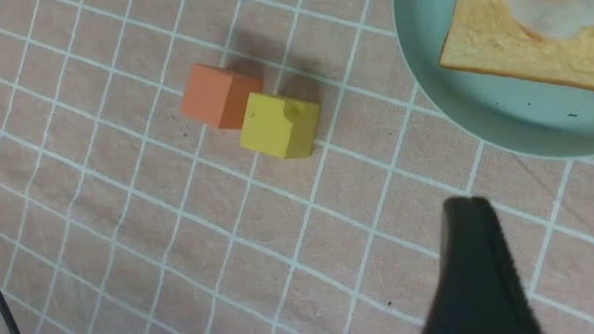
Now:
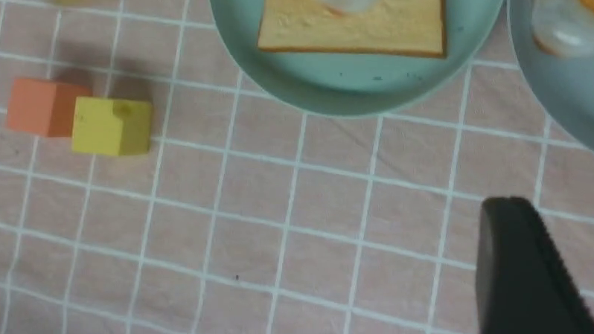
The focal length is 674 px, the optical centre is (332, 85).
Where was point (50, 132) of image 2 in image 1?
[221, 124]
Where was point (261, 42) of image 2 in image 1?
[444, 58]
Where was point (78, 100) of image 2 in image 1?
[251, 95]
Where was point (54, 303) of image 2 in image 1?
[204, 290]
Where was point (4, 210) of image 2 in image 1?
[167, 190]
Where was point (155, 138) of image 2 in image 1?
[319, 142]
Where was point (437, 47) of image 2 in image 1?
out of view
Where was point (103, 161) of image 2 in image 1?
[267, 158]
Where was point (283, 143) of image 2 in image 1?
[454, 169]
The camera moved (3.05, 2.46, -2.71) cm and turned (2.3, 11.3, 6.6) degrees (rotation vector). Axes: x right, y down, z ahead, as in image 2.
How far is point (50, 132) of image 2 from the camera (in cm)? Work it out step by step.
In image 1: (221, 124)
Lens distortion: small
Without the rotation = (221, 124) rotated by (-2.3, -11.3, -6.6) degrees = (85, 175)
Parallax in y = 175 − 132 = 43 px
Pixels from centre = 175 − 85 = 90 px
Depth = (focal length × move down − pixels from centre × move ahead) / parallax = (674 × 2.46 − 90 × (-2.71)) / 43 = (1658.04 − (-243.9)) / 43 = 1901.94 / 43 = 44.2 cm
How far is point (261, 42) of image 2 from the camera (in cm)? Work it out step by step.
In image 1: (444, 58)
Lens distortion: small
Without the rotation = (444, 58) rotated by (-2.3, -11.3, -6.6) degrees = (308, 80)
Parallax in x = 308 − 261 = 47 px
Pixels from centre = 308 − 332 = -24 px
Depth = (focal length × move right − pixels from centre × move ahead) / parallax = (674 × 3.05 − (-24) × (-2.71)) / 47 = (2055.7 − 65.04) / 47 = 1990.66 / 47 = 42.4 cm
